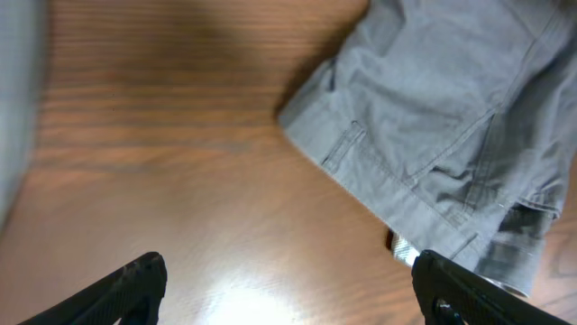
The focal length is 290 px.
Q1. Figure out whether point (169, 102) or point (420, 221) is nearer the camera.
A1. point (169, 102)

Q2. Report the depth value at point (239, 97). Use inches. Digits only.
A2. 10.0

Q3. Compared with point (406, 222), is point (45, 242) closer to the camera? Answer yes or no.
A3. Yes

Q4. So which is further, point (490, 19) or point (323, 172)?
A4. point (490, 19)

